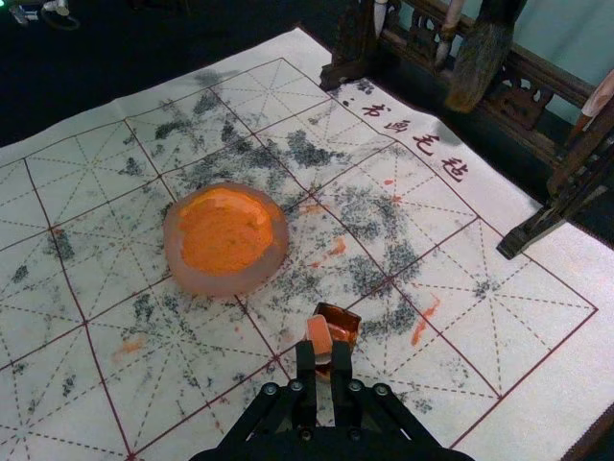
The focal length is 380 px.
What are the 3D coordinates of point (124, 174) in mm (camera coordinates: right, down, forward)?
(-165, -52, 345)

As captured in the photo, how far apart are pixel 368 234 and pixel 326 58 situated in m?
0.26

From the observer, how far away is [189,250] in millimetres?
280

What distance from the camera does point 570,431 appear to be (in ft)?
0.70

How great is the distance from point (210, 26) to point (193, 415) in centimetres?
47.1

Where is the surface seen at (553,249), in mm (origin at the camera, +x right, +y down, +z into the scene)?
(188, 14, 284)

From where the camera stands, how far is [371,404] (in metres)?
0.12

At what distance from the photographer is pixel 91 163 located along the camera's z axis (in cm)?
35.3

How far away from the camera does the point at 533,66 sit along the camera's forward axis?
0.25 m

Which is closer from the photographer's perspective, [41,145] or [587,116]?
[587,116]

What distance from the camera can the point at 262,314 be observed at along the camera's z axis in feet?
0.86

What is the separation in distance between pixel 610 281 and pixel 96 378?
357 mm

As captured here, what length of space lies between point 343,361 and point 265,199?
18.0 centimetres

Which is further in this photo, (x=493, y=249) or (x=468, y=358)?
(x=493, y=249)

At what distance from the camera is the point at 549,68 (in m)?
0.24

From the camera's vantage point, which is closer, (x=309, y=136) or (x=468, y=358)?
(x=468, y=358)

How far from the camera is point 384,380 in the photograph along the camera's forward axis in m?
0.24
